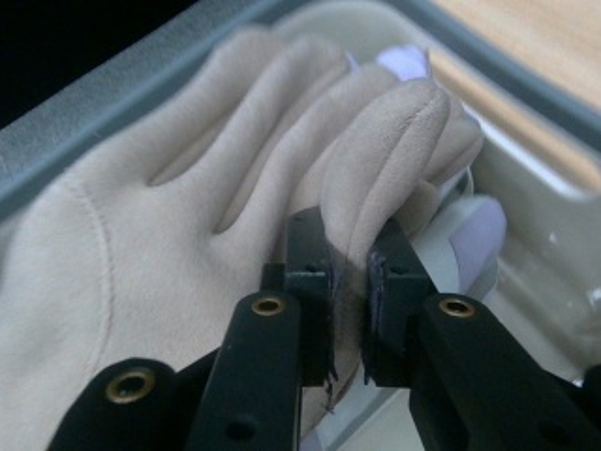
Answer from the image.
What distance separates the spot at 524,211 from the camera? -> 17.3 centimeters.
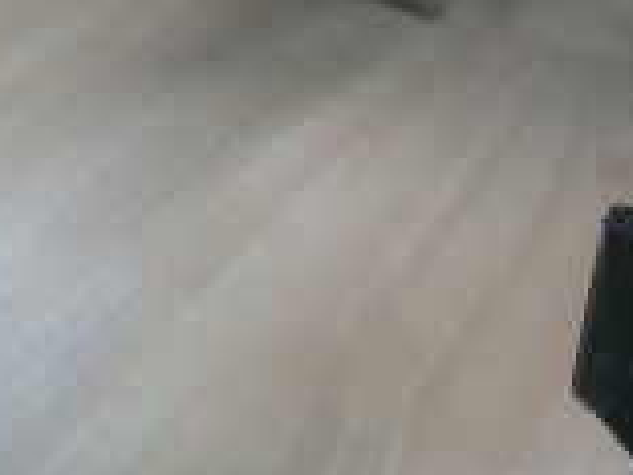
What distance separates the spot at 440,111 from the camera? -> 24.5 centimeters.
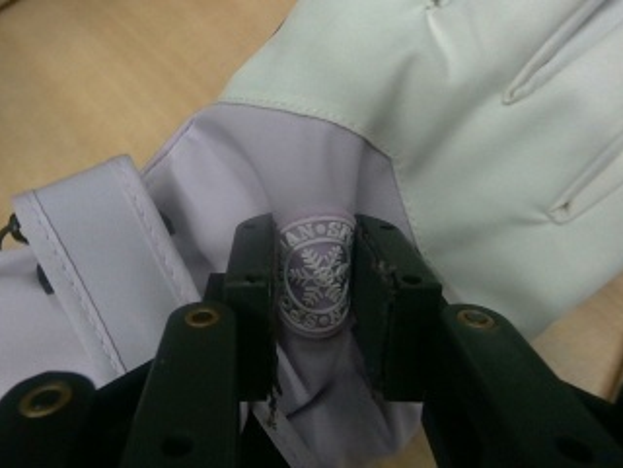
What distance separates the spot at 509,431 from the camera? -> 4.9 centimeters.
